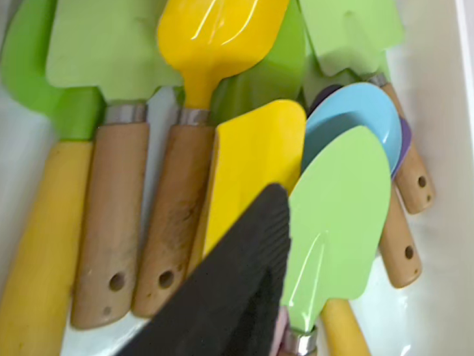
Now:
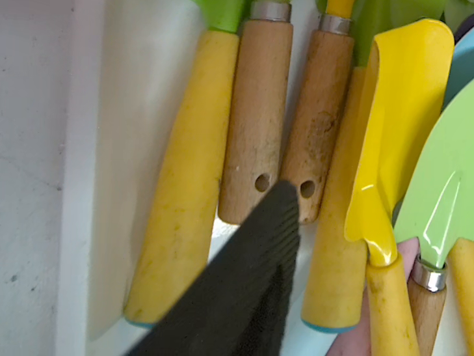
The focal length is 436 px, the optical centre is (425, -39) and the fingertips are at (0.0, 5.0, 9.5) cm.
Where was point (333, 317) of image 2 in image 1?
out of view
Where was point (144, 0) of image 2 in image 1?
out of view
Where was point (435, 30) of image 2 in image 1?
[286, 109]
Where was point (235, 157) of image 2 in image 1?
[87, 262]
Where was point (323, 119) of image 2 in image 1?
[181, 208]
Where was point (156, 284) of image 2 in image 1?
out of view
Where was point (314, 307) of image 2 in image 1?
out of view
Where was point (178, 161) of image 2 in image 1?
[23, 277]
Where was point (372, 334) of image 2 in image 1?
out of view
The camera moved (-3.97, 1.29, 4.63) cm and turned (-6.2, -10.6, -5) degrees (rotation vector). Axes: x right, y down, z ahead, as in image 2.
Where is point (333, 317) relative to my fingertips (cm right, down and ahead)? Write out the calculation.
In image 1: out of view, so can't triangulate
Depth by eye ≈ 17.6 cm
Right of the camera ≈ -3.8 cm
Down from the camera ≈ 13.5 cm
From the fingertips = (right, down, depth) - fingertips = (-3.8, 13.5, 17.6) - (0.0, 5.0, 9.5) = (-3.8, 8.5, 8.1) cm
Between the fingers? no
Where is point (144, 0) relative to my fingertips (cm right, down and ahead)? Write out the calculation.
In image 1: out of view, so can't triangulate
Depth by eye ≈ 18.7 cm
Right of the camera = (x - centre x) · depth / focal length = (144 - 425) · 18.7 / 436 = -12.1 cm
Down from the camera = (y - centre y) · depth / focal length = (0 - (-39)) · 18.7 / 436 = 1.7 cm
From the fingertips = (right, down, depth) - fingertips = (-12.1, 1.7, 18.7) - (0.0, 5.0, 9.5) = (-12.1, -3.3, 9.2) cm
Between the fingers? no
